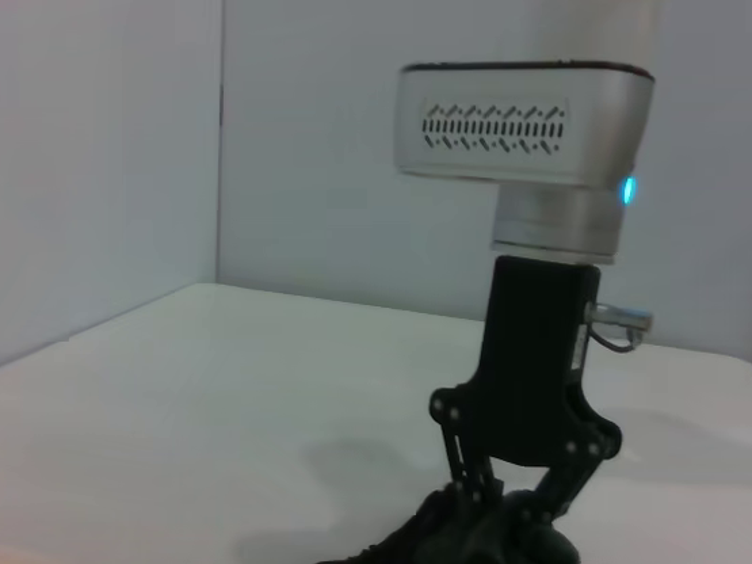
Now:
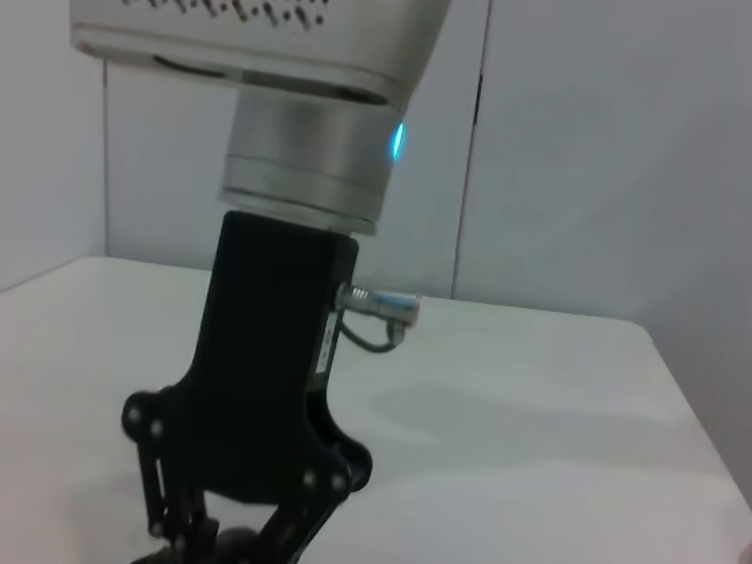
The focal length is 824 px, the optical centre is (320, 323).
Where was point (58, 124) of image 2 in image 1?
[179, 160]
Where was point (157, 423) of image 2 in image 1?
moved
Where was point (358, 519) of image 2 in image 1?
hidden
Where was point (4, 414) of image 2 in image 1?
[129, 424]
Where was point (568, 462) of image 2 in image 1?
[671, 493]
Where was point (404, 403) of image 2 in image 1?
hidden
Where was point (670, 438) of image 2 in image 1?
out of view
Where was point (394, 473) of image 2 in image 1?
hidden
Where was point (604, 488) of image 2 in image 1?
[708, 519]
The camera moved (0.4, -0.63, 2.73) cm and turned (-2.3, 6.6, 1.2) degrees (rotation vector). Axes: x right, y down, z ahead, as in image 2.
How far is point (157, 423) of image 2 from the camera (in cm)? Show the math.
Same point in image 1: it moved, so can't triangulate
Depth ≈ 28.2 cm
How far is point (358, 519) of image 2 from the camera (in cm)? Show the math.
Same point in image 1: hidden, so can't triangulate
Depth ≈ 44.0 cm
